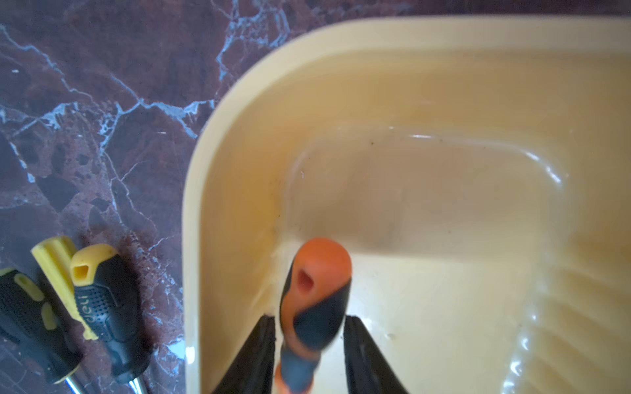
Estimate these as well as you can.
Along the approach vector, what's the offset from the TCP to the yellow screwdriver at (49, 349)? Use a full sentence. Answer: Along the gripper's pointing direction, the yellow screwdriver at (49, 349) lies ahead of the fingertips by 3.2 cm.
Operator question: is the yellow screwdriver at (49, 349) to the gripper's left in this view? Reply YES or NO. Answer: YES
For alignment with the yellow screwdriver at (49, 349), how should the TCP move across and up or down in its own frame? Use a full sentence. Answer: The alignment correction needed for the yellow screwdriver at (49, 349) in the gripper's frame is 18.7 cm left and 7.4 cm down.
